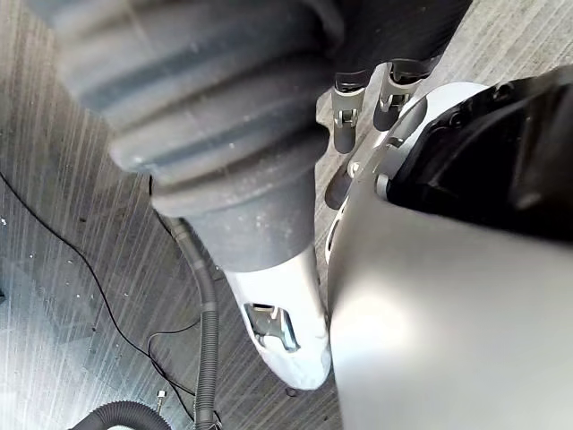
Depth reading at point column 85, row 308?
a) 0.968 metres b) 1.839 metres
a
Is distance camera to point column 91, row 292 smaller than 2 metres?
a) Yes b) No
a
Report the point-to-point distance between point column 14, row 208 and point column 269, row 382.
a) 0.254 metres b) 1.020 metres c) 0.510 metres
b
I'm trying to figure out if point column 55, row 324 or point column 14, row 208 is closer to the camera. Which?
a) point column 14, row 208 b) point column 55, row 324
a
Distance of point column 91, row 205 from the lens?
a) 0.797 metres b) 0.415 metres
a
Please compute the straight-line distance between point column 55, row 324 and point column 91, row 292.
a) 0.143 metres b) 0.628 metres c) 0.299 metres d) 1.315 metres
c
